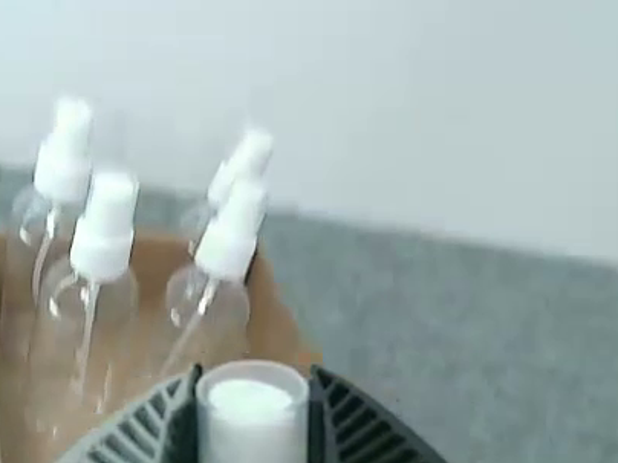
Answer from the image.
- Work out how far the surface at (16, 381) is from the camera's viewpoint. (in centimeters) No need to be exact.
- 36 cm.
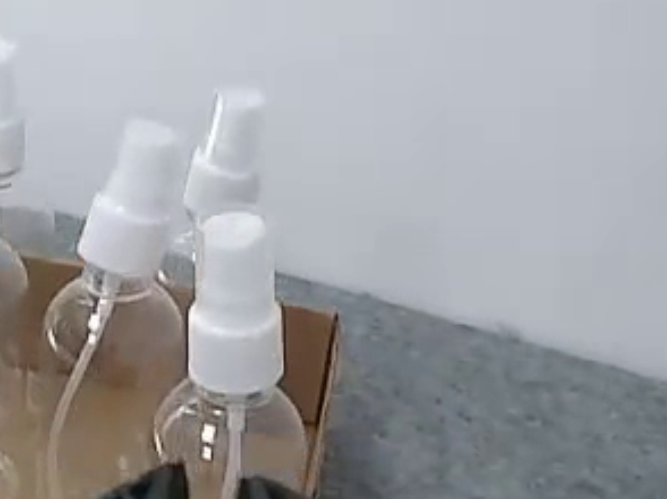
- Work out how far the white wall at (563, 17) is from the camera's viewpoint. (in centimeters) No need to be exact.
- 45 cm.
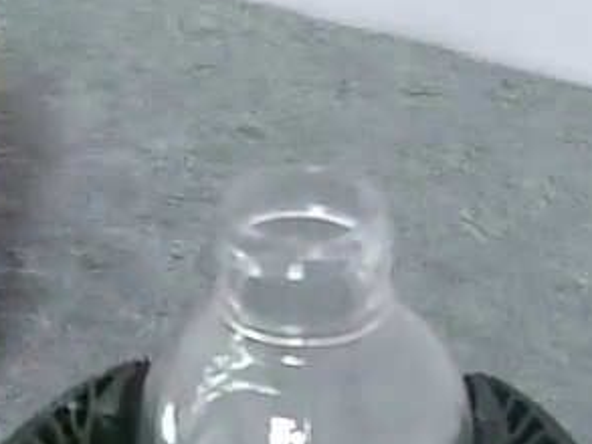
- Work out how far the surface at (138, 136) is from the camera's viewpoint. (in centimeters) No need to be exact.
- 38 cm.
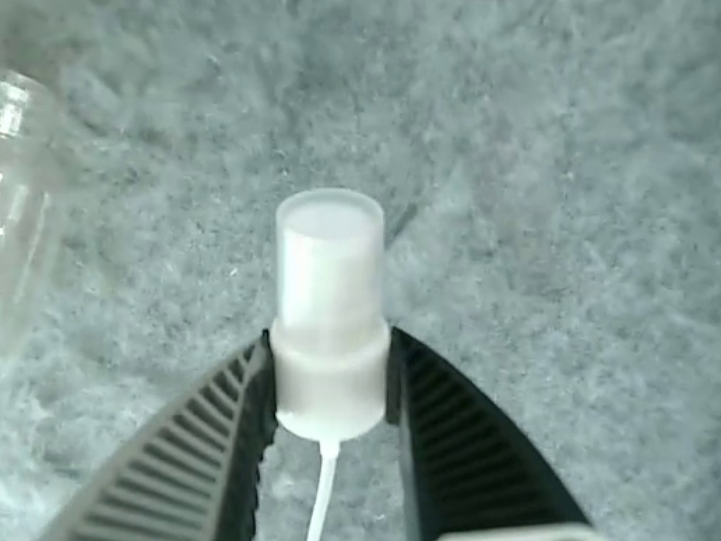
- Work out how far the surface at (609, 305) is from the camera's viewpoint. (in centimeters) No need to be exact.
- 20 cm.
